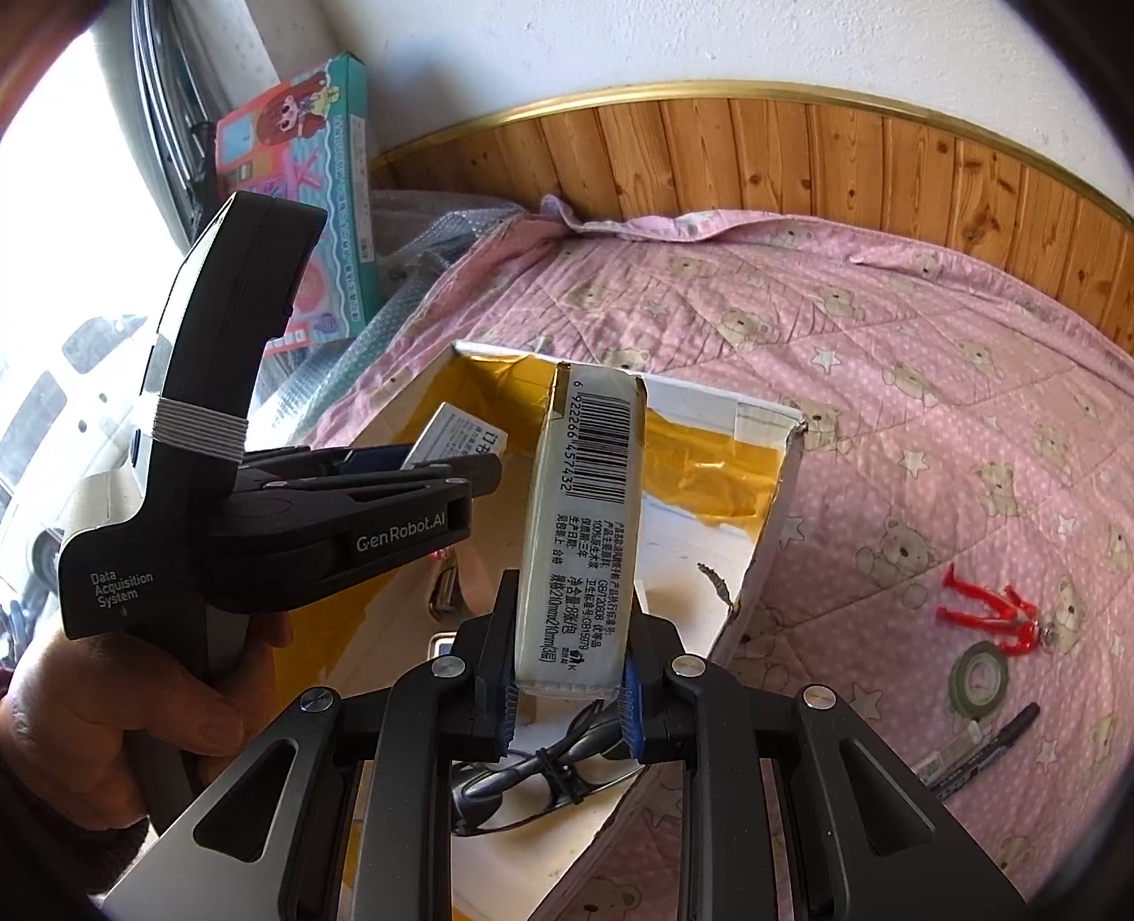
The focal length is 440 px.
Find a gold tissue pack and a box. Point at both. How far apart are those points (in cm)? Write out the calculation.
Gold tissue pack: pixel (587, 523), depth ≈ 8.7 cm
Box: pixel (772, 511), depth ≈ 14.7 cm
Difference across the image ≈ 7.3 cm
Depth difference = 14.7 - 8.7 = 6.0 cm
Total distance = sqrt(difference across the image^2 + depth difference^2) = sqrt(7.3^2 + 6.0^2) = 9.4 cm
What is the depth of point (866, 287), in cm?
36.9
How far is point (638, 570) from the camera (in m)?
0.276
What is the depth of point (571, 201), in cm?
57.6
